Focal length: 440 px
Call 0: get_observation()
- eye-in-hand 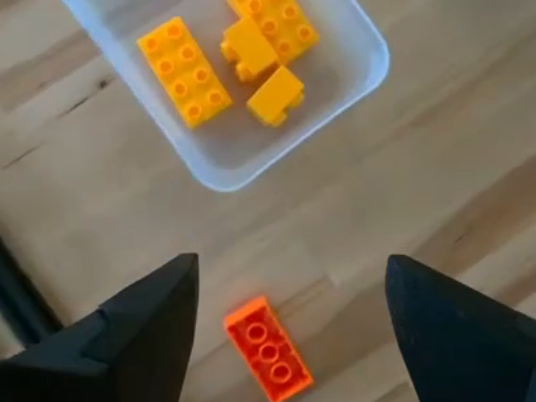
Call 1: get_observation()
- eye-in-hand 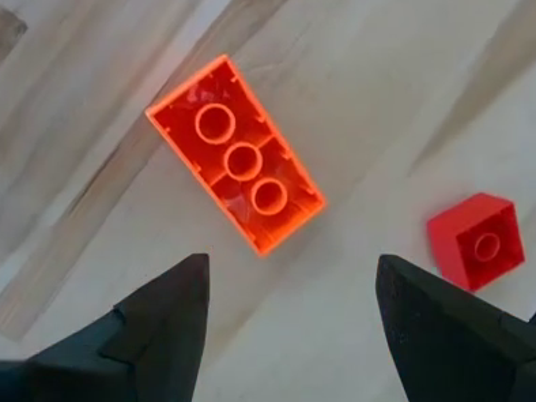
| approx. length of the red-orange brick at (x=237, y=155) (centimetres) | 6 |
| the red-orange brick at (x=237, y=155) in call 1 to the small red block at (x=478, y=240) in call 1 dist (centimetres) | 11 |
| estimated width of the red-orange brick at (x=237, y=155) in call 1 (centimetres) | 3 |
